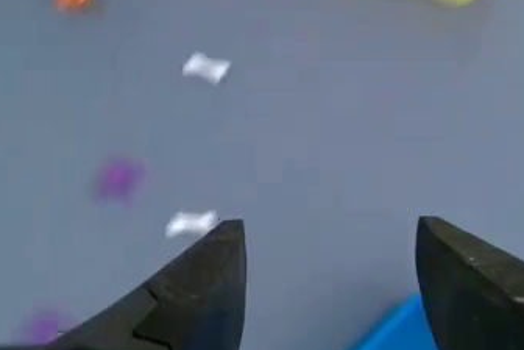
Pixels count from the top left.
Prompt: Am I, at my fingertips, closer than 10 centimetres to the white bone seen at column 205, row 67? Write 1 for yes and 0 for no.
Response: 0

